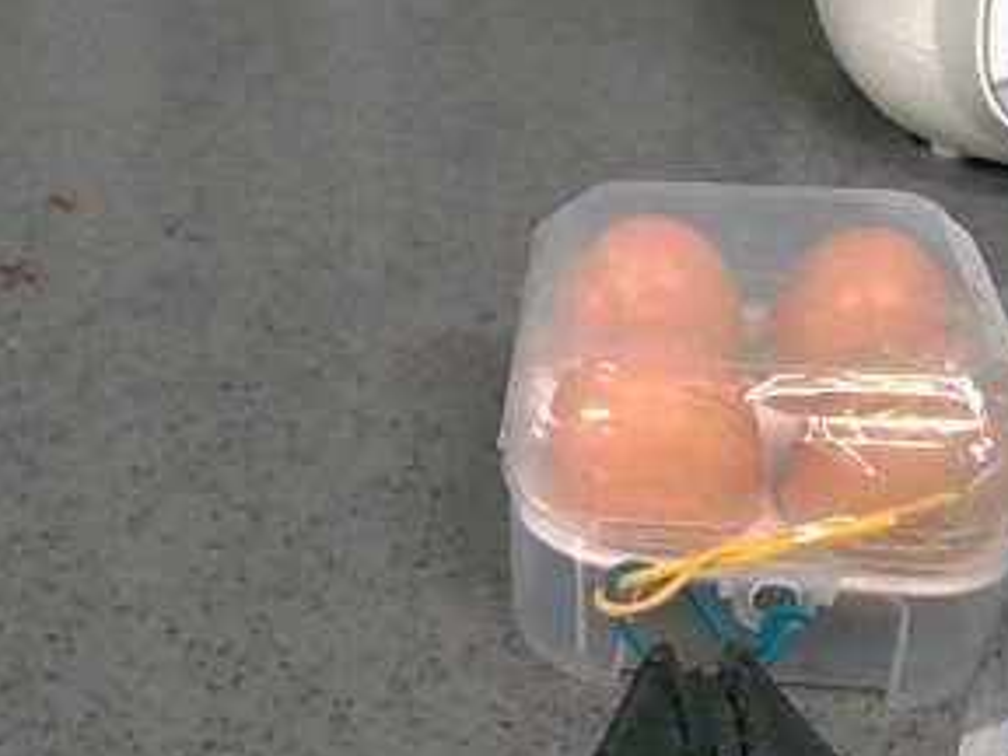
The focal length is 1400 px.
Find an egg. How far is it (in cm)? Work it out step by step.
Location: (642, 449)
Opposite edges: (540, 449), (761, 449)
Apparent size = 761 - 540 = 221 px
True size ≈ 3.9 cm
Distance = focal length * true size / apparent size = 1400 * 3.9 / 221 = 24.7 cm
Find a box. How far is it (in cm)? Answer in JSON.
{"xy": [768, 379], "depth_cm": 25.5}
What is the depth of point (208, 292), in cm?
39.1
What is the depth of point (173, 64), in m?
0.551
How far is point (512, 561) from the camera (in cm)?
26.9
